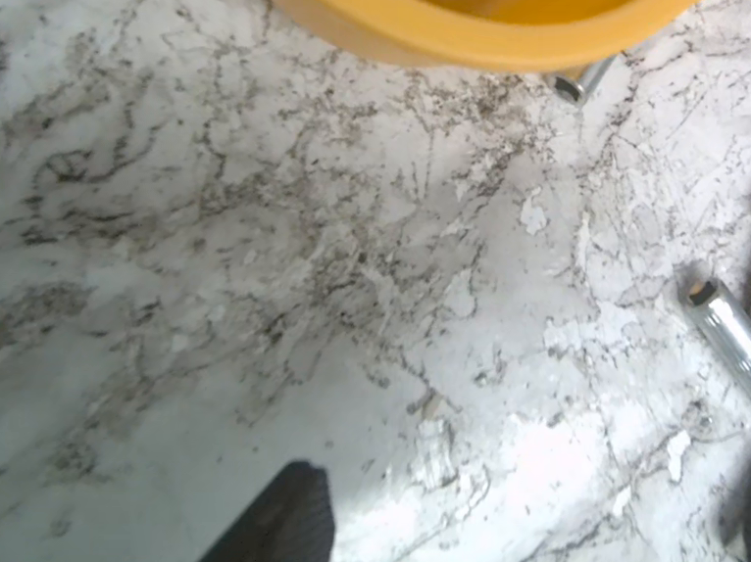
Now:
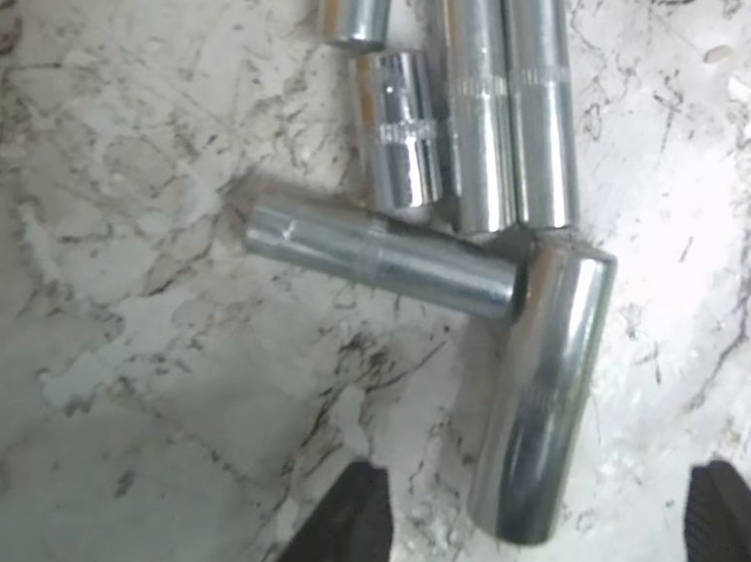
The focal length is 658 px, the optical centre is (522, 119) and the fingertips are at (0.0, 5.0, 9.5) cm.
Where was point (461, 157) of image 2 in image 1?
out of view
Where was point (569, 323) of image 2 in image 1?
out of view
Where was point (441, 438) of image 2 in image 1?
[715, 497]
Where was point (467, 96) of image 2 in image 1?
out of view
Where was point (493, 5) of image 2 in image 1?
out of view
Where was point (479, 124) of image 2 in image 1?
out of view
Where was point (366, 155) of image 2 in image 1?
out of view
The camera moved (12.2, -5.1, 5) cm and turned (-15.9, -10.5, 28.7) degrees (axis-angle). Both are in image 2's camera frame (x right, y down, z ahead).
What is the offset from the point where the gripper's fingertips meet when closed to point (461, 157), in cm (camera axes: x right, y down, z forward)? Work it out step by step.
In image 1: out of view, so can't triangulate
Depth by eye: about 11.1 cm
Right of the camera = (x - centre x) * depth / focal length = (461 - 522) * 11.1 / 658 = -1.0 cm
Down from the camera = (y - centre y) * depth / focal length = (157 - 119) * 11.1 / 658 = 0.6 cm
Offset = (right, down, depth) - fingertips = (-1.0, 0.6, 11.1) - (0.0, 5.0, 9.5) = (-1.0, -4.4, 1.6) cm
Between the fingers? no
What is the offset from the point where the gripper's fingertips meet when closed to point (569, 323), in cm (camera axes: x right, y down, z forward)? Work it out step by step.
In image 1: out of view, so can't triangulate
Depth by eye: about 11.2 cm
Right of the camera: about 0.8 cm
Down from the camera: about 3.3 cm
Offset = (right, down, depth) - fingertips = (0.8, 3.3, 11.2) - (0.0, 5.0, 9.5) = (0.8, -1.7, 1.7) cm
Between the fingers? no
